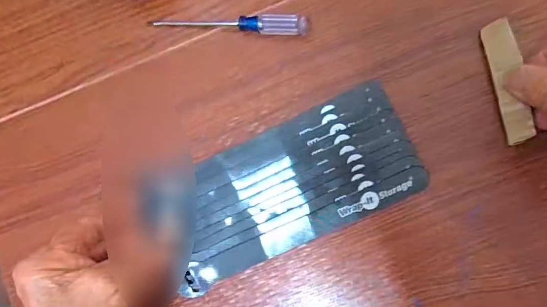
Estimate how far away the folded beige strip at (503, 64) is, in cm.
24.7
